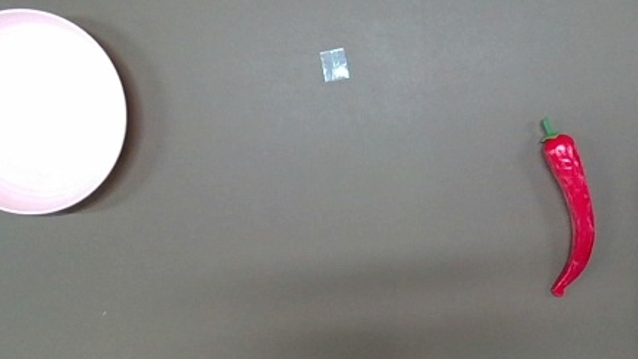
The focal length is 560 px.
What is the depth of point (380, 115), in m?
0.556
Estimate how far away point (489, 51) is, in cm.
54.6
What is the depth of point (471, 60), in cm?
54.8
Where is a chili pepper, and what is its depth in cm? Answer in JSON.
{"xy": [560, 148], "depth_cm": 53.2}
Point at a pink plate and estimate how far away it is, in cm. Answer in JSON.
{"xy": [25, 90], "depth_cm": 55.9}
